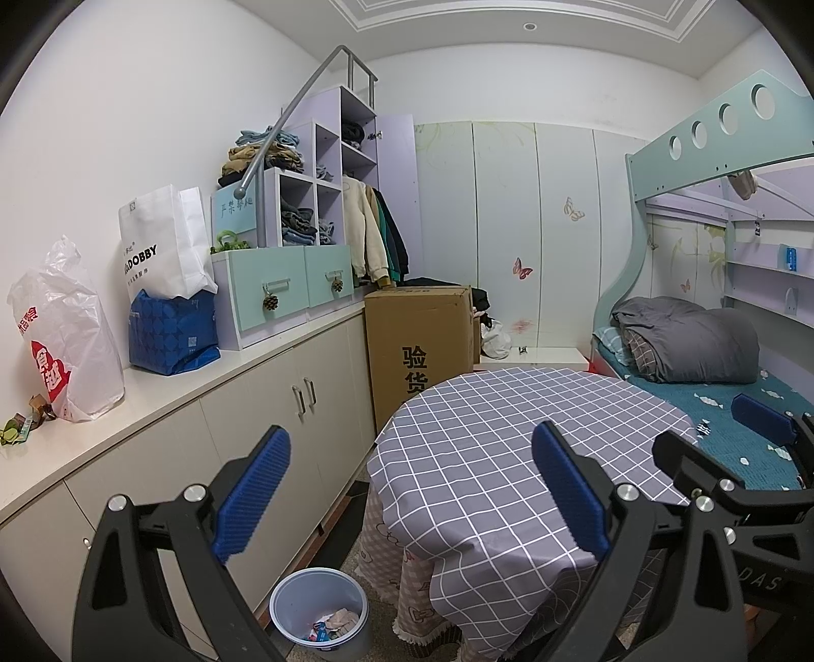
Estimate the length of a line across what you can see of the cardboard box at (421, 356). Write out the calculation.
Physical span ≈ 47.0 cm
Opposite edges: (369, 361), (473, 352)
Span in pixels = sqrt((473 - 369)^2 + (361 - 352)^2) = 104 px
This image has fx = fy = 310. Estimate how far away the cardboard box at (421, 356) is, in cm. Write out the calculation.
Distance from the camera = focal length * physical span / span in pixels = 310 * 47.0 / 104 = 140.1 cm
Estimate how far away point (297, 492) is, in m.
0.914
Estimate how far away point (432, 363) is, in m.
1.363
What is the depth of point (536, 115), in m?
1.510
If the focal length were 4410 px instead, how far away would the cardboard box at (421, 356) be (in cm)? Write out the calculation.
Distance from the camera = focal length * physical span / span in pixels = 4410 * 47.0 / 104 = 1993.0 cm
